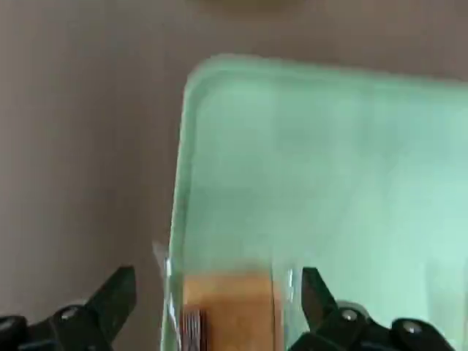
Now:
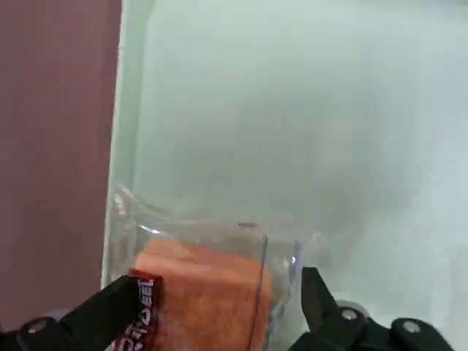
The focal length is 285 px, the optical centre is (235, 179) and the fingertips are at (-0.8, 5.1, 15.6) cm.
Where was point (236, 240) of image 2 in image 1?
[250, 265]
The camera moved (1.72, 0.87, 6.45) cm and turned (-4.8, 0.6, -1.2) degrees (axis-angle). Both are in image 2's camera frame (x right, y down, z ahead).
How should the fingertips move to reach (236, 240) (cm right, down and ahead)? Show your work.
Same point in image 1: (250, 265)
Lens distortion: small
Without the rotation = (250, 265) rotated by (4.8, -0.6, 1.2) degrees = (245, 240)
Shift in x = 245 - 236 = 9 px, too small to triangulate
Estimated depth ≈ 17.6 cm
Right of the camera = (x - centre x) · depth / focal length = (236 - 235) · 17.6 / 285 = 0.1 cm
Down from the camera = (y - centre y) · depth / focal length = (240 - 179) · 17.6 / 285 = 3.8 cm
Offset = (right, down, depth) - fingertips = (0.1, 3.8, 17.6) - (-0.8, 5.1, 15.6) = (0.9, -1.3, 2.0) cm
Between the fingers? no
